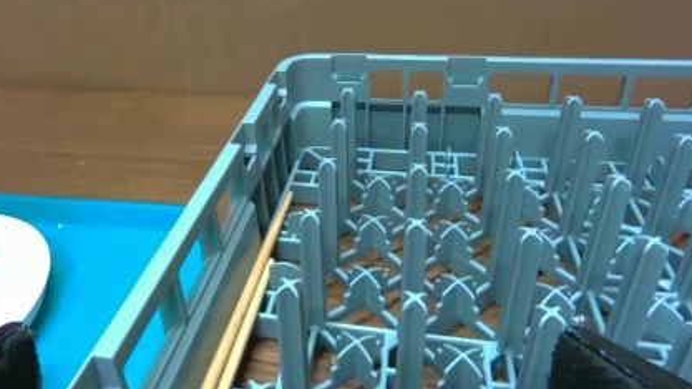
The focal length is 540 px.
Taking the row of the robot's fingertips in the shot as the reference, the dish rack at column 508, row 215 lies above it.
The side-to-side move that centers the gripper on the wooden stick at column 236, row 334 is 3.2 cm to the left.
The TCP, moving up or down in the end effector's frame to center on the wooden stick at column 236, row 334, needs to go 14.1 cm down.
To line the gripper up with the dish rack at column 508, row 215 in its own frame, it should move 12.1 cm to the right and 8.5 cm down.
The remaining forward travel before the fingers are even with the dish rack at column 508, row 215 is 19.1 cm.
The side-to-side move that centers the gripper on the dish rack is 12.1 cm to the right.
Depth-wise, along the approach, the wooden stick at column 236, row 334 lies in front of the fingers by 15.6 cm.
